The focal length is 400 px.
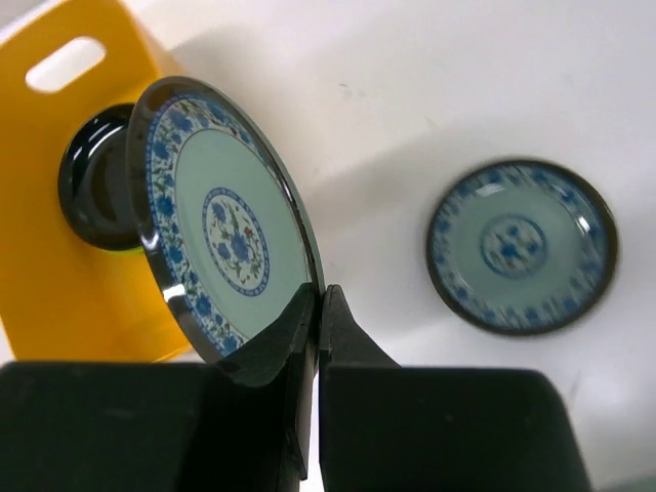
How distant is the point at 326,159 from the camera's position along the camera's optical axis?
15.50 inches

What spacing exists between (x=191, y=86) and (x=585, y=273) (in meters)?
0.323

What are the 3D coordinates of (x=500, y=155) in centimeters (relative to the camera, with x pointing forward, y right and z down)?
(35.7, 14.6, -7.8)

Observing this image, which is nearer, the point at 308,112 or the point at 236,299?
the point at 236,299

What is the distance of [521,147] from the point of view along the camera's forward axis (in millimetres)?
354

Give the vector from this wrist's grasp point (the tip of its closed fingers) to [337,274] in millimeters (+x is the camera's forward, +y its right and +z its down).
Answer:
(231, 6, 10)

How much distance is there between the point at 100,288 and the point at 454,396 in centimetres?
46.2

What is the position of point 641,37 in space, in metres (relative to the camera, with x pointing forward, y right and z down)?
(0.341, 0.260, -0.176)

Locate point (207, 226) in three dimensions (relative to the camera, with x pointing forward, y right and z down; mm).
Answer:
(168, -54, -7)

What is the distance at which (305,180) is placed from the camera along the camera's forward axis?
39.6 cm

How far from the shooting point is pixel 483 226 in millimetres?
352

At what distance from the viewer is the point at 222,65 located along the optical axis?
431 millimetres

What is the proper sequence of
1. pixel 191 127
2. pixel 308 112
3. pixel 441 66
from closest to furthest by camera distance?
pixel 191 127
pixel 441 66
pixel 308 112

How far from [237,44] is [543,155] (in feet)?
1.077

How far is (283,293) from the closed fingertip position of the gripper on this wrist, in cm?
2.4

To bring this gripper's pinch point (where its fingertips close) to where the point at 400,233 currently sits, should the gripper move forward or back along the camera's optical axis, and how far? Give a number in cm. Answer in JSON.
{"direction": "forward", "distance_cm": 22.2}

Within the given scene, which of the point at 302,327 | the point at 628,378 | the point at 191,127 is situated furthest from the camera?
the point at 628,378

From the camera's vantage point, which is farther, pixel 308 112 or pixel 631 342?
pixel 308 112

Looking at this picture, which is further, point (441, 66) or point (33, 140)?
point (33, 140)

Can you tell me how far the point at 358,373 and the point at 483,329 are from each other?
1.086 ft

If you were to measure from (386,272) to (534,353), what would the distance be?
0.141m

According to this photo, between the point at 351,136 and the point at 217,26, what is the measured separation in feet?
0.664

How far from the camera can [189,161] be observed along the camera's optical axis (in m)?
0.162

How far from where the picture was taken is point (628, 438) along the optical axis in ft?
1.033

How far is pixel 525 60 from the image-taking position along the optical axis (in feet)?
1.182

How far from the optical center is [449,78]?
37.4cm

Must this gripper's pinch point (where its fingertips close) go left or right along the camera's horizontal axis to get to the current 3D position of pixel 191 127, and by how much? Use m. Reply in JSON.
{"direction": "left", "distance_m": 0.052}
